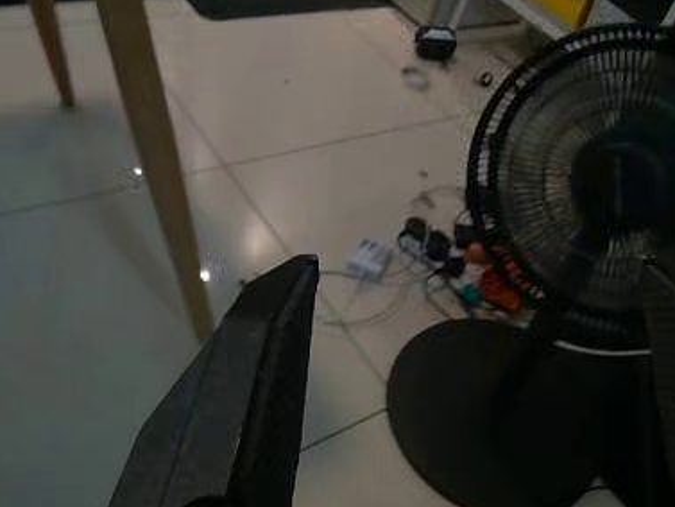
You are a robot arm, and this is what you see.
How much distance separates the camera from pixel (247, 178)?
1: 927 mm 2: 1311 mm
2
From the camera, how far is pixel (194, 396)?
1: 82 mm 2: 117 mm
1
Need depth of pixel (498, 142) from the camera.
1: 745 mm 2: 1376 mm 3: 404 mm 4: 2541 mm
1
For my depth test, please say which of pixel (432, 461) and pixel (414, 325) is the farther object.
1: pixel (414, 325) 2: pixel (432, 461)
1
